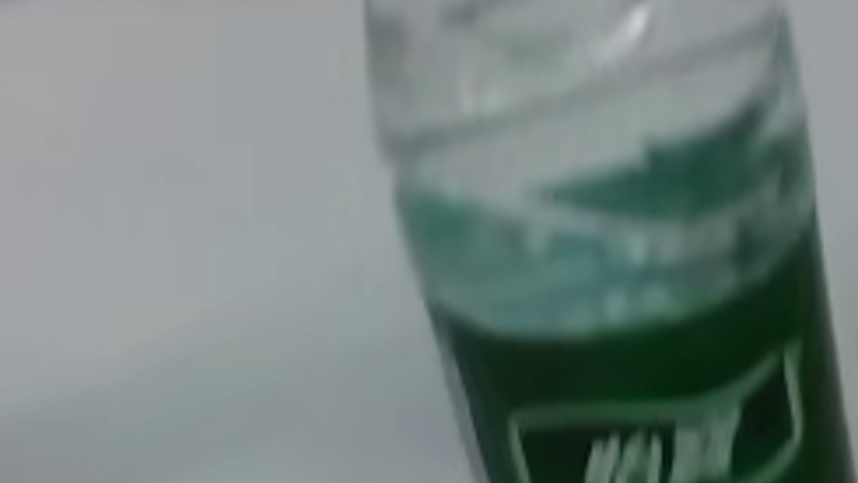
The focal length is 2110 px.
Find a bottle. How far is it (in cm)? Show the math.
Pixel: (642, 295)
Edge pixels: (393, 202), (805, 143)
Apparent span = sqrt((805 - 393)^2 + (202 - 143)^2) = 416 px
Real span: about 5.8 cm
Depth = focal length * real span / apparent span = 2110 * 5.8 / 416 = 29.4 cm
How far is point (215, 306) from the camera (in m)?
0.474
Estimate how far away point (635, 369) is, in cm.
29.0
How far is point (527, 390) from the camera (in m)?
0.295
